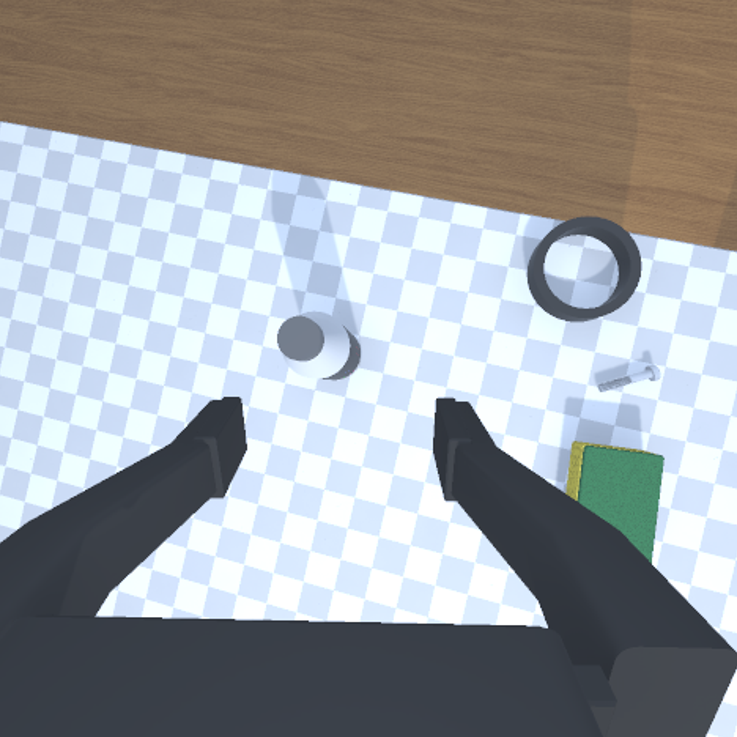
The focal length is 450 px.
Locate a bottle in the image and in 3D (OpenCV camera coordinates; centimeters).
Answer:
[311, 340], at (-3.9, -1.8, 30.0)

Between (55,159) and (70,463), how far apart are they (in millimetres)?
340

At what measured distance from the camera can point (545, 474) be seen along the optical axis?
44.1cm

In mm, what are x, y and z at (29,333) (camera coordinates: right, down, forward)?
(-381, -39, 494)

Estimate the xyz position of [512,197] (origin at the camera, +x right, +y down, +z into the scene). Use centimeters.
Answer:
(42.0, -49.7, 134.0)

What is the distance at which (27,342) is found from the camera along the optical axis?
49.4 cm

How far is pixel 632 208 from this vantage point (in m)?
1.310

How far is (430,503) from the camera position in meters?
0.449

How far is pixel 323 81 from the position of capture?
4.604 ft

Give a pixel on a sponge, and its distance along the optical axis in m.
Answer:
(619, 488), 0.400 m

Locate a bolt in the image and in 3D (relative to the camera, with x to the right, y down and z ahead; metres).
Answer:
(632, 378), at (0.245, 0.010, 0.427)

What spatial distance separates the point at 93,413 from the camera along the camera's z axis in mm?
484

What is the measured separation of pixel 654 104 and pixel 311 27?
1.040m

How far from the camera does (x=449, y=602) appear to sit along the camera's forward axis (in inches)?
17.47

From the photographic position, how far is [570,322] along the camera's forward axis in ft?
1.459

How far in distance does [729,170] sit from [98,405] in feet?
5.375
